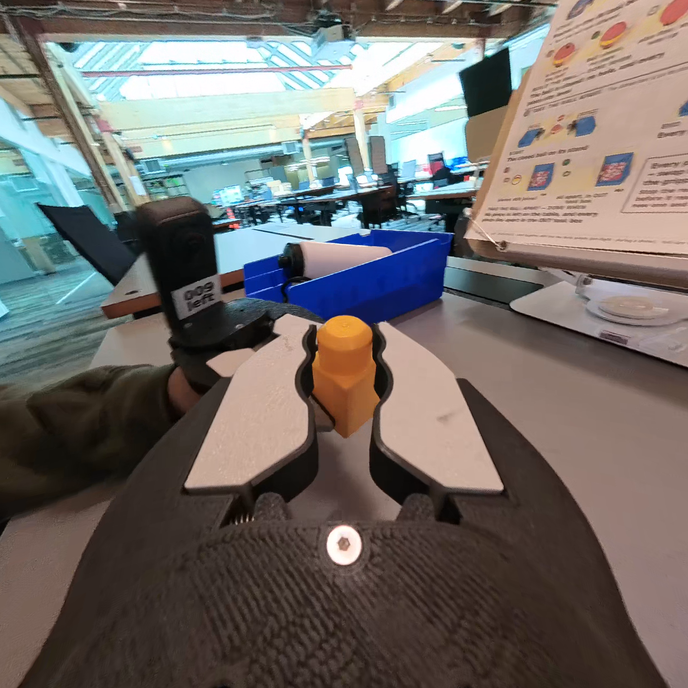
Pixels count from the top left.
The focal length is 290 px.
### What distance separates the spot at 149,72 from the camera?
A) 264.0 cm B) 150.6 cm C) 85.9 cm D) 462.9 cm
D)

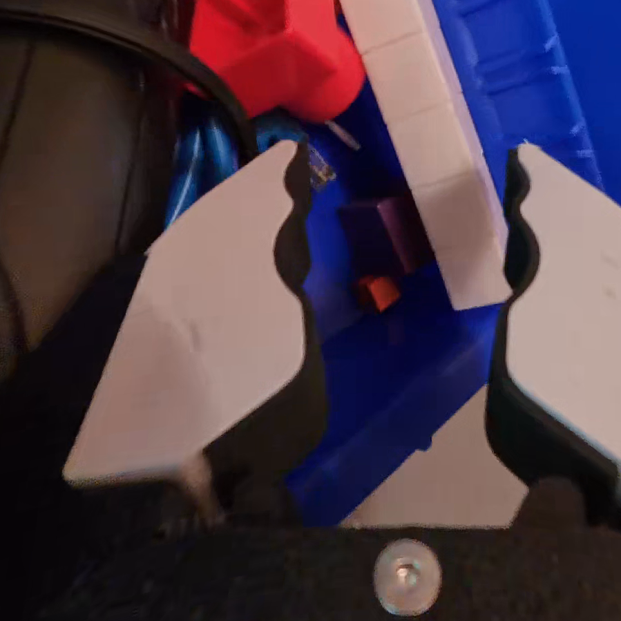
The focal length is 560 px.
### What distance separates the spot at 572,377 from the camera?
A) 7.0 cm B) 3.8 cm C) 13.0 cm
A)

